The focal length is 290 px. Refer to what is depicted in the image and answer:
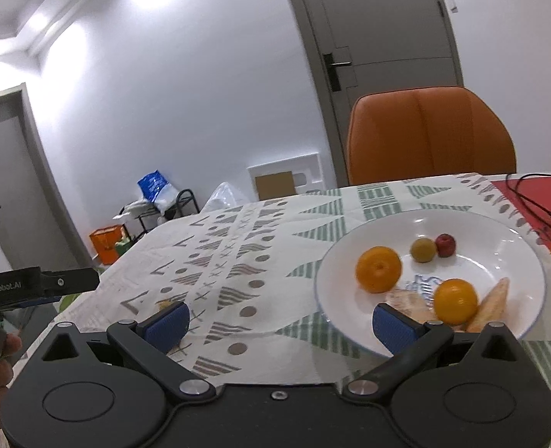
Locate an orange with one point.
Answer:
[378, 269]

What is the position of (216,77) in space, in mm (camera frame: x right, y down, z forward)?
(-374, -928, 1627)

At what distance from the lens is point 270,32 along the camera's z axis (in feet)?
4.702

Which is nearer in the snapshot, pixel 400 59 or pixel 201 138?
pixel 400 59

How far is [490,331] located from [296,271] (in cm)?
26.2

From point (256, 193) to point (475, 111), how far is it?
143.9cm

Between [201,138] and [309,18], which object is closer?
[309,18]

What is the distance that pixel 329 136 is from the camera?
5.402 feet

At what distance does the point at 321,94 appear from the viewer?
1.548 metres

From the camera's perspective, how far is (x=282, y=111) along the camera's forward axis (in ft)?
5.405

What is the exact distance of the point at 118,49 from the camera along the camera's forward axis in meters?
1.630

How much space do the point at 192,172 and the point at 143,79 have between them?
79.7 cm

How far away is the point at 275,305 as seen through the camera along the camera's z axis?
0.934 ft

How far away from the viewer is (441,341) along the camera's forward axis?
0.070 meters

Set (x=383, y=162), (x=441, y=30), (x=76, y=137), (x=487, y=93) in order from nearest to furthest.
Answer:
1. (x=383, y=162)
2. (x=487, y=93)
3. (x=441, y=30)
4. (x=76, y=137)

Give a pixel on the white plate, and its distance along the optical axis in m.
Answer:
[518,251], 0.195 m

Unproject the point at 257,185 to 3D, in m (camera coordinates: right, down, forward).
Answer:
(-0.112, -0.246, 1.841)

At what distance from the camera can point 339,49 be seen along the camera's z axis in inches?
54.93

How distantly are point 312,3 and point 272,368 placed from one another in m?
1.780
